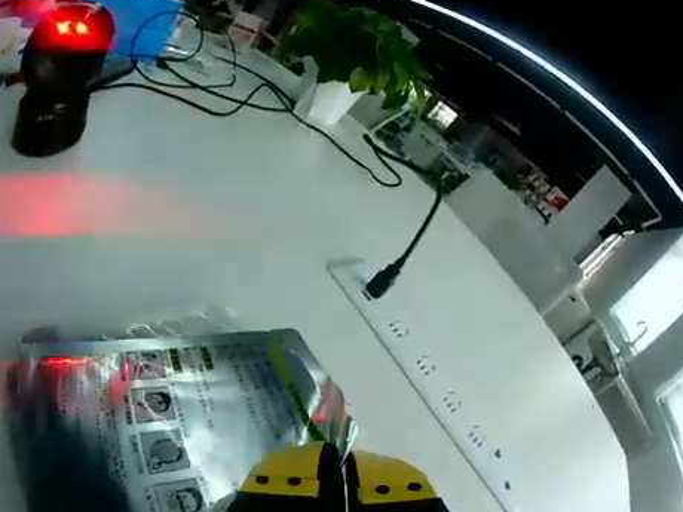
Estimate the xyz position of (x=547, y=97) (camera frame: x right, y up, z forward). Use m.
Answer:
(2.919, 2.443, 3.445)

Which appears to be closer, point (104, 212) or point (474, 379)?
point (104, 212)

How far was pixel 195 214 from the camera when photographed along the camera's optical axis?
0.24 metres

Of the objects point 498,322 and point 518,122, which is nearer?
point 498,322

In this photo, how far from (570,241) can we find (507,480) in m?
4.90

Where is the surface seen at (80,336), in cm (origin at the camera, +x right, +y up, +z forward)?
(-13.5, -3.5, 11.7)

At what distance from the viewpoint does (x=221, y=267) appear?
0.21 metres

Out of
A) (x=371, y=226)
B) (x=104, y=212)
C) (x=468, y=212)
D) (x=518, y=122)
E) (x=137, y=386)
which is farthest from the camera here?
(x=518, y=122)

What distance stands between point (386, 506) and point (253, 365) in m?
0.11

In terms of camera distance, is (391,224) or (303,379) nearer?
(303,379)

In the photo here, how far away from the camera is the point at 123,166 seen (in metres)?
0.23

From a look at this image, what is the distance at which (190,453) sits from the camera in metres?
0.10

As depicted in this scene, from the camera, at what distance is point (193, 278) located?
192 millimetres

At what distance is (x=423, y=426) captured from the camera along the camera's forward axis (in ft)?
0.67

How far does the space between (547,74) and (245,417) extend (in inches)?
184.99

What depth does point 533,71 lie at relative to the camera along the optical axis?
3.18 metres

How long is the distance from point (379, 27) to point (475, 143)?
479.5 centimetres

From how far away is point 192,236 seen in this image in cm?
21.7

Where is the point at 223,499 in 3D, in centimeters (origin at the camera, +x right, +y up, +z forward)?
(-4.9, -9.6, 9.2)

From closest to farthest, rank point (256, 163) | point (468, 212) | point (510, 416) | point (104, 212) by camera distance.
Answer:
point (104, 212), point (510, 416), point (256, 163), point (468, 212)

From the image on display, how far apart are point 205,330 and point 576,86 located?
398.5cm

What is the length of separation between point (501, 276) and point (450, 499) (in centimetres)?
56.5

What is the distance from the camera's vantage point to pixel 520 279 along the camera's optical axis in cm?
74.1
